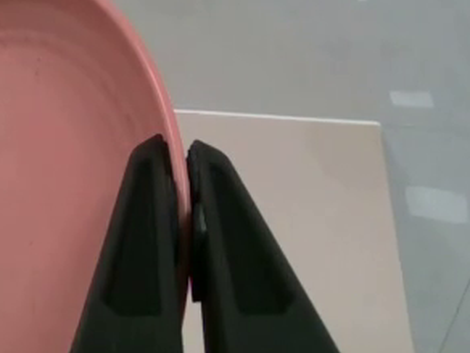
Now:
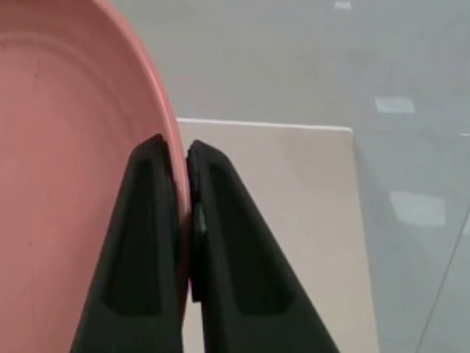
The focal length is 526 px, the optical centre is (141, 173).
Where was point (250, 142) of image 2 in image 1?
[273, 136]
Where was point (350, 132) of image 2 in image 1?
[378, 127]
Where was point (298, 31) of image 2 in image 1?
[325, 21]
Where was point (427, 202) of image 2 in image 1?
[455, 199]
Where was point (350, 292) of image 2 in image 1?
[381, 292]
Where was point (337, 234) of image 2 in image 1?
[366, 231]
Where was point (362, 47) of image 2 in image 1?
[392, 38]
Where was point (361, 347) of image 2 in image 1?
[394, 349]
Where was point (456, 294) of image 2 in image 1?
out of view
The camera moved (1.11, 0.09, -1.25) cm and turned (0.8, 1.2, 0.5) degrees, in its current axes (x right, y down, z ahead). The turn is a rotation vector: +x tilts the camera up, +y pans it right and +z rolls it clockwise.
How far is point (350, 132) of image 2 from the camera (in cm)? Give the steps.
Match in image 1: (378, 127)
Lens distortion: small
With the camera's turn undone = (378, 127) rotated by (-0.8, -1.2, -0.5) degrees = (364, 133)
Shift in x = 364 - 350 = 14 px
Pixels from centre = 364 - 141 = 223 px
Depth = (focal length × move right - pixels from centre × move ahead) / shift = (526 × 1.11 - 223 × (-1.25)) / 14 = (583.86 - (-278.75)) / 14 = 862.61 / 14 = 61.6 cm
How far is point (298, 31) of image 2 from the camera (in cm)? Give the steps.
Match in image 1: (325, 21)
Lens distortion: small
With the camera's turn undone = (325, 21) rotated by (-0.8, -1.2, -0.5) degrees = (311, 28)
Shift in x = 311 - 298 = 13 px
Pixels from centre = 311 - 141 = 170 px
Depth = (focal length × move right - pixels from centre × move ahead) / shift = (526 × 1.11 - 170 × (-1.25)) / 13 = (583.86 - (-212.5)) / 13 = 796.36 / 13 = 61.3 cm
